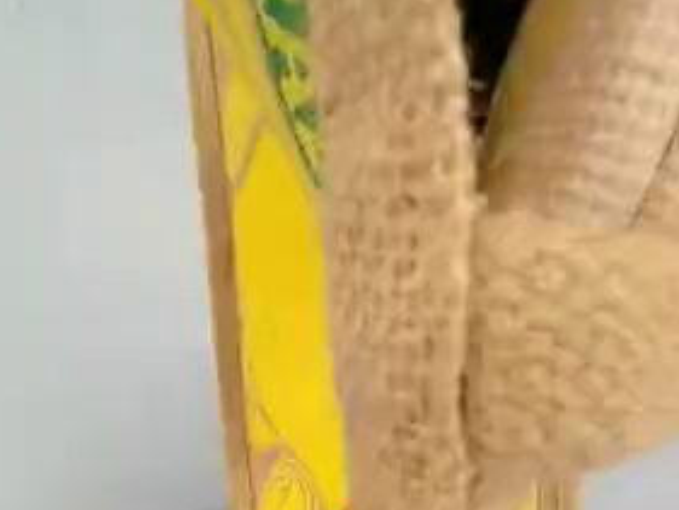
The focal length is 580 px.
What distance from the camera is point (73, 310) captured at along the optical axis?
1197mm

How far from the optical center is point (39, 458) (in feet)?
3.794

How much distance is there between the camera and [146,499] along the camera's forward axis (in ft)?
3.835

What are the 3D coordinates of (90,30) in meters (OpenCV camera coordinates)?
(-0.452, -0.396, 1.256)

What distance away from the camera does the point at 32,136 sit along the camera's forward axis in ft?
4.013

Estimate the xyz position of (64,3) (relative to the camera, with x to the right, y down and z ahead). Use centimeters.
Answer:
(-49.5, -43.9, 125.6)

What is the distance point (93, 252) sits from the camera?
121.4cm

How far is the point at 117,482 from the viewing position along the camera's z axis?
1168 mm

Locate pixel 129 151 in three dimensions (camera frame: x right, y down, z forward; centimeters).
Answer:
(-39.6, -18.4, 124.2)

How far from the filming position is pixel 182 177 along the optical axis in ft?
4.097

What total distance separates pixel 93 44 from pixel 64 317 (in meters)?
0.511

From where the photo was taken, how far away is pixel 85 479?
1161 millimetres

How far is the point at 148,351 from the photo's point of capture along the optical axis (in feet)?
3.954
